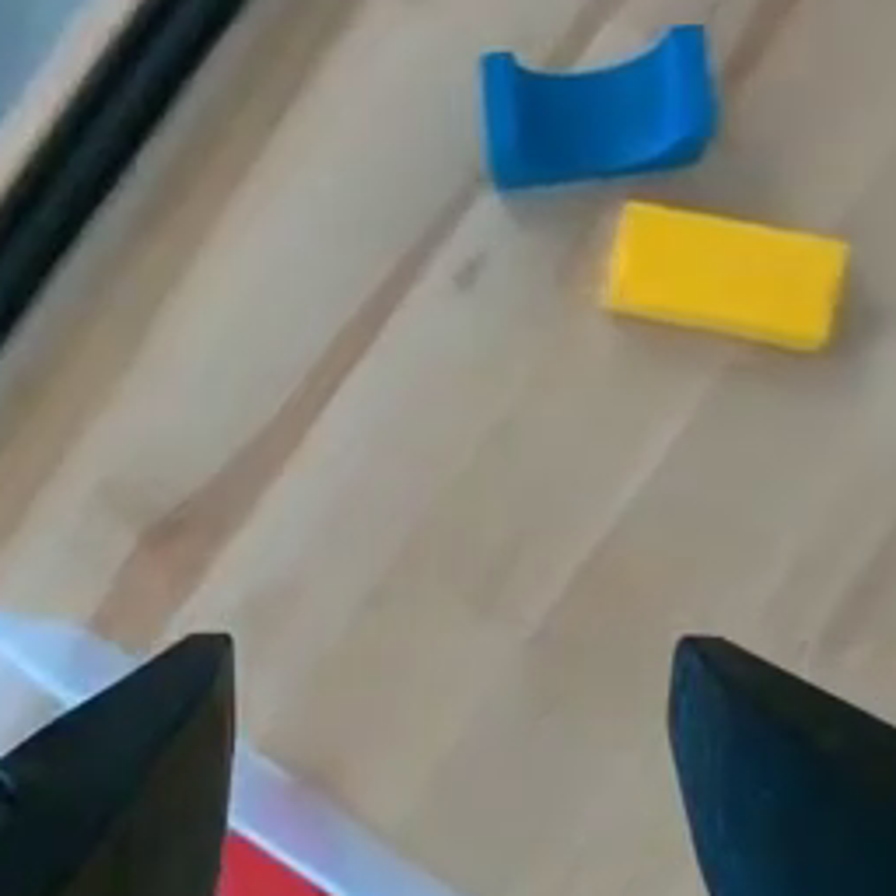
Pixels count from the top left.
(1) To move the yellow block @ (715, 274) off the picture by the shortest route, should it be slid right or left?
Solution: right
(2) If you were aiming the camera, would you swing it left or right to put the yellow block @ (715, 274) dead centre?
Solution: right
